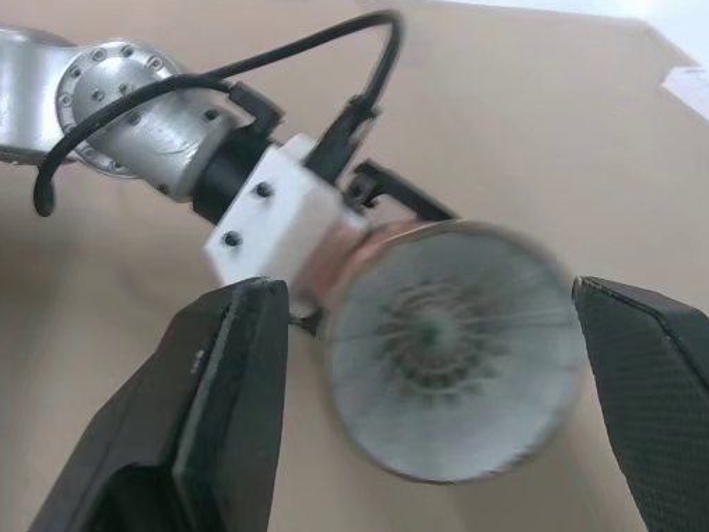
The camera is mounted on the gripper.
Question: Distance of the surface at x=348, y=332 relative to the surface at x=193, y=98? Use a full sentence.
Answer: The surface at x=193, y=98 and the surface at x=348, y=332 sit about 13.8 cm from each other.

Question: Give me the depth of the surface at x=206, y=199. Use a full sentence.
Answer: The estimated depth of the surface at x=206, y=199 from the camera is 23.3 cm.

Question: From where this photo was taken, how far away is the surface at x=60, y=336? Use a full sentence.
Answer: The surface at x=60, y=336 lies at roughly 25.9 cm from the camera.

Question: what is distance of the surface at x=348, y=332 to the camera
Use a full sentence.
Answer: The surface at x=348, y=332 appears at a camera distance of 14.7 cm.

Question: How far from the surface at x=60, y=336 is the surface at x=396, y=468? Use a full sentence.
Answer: The real-world distance between the surface at x=396, y=468 and the surface at x=60, y=336 is approximately 18.4 cm.

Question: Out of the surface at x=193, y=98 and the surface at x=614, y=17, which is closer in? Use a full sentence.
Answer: In the comparison between the surface at x=193, y=98 and the surface at x=614, y=17, the closer to the camera is the surface at x=193, y=98.

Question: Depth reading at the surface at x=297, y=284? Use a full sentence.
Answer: The surface at x=297, y=284 appears at a camera distance of 18.5 cm.

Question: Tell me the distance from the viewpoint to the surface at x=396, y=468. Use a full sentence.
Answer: From the lens, the surface at x=396, y=468 is about 15.0 cm away.

